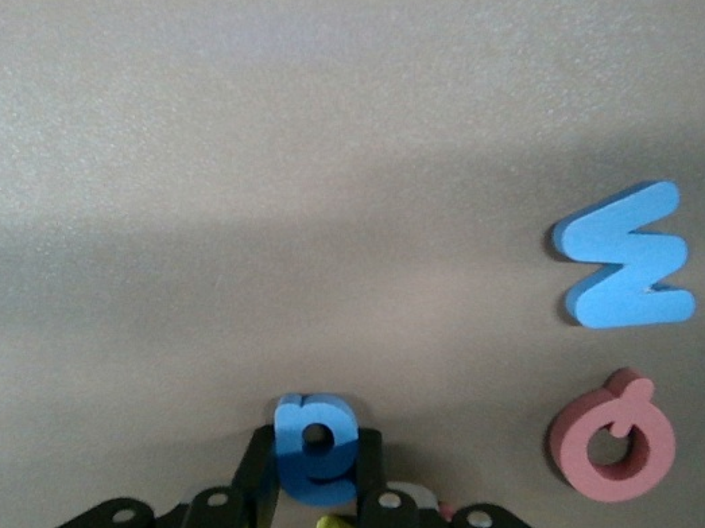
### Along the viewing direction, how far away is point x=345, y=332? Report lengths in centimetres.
14.9

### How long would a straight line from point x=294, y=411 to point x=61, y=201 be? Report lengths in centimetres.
8.7

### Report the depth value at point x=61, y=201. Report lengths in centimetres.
14.3

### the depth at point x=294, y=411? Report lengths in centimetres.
14.5

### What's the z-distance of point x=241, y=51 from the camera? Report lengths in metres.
0.136

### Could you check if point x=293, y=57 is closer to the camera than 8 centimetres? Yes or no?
no

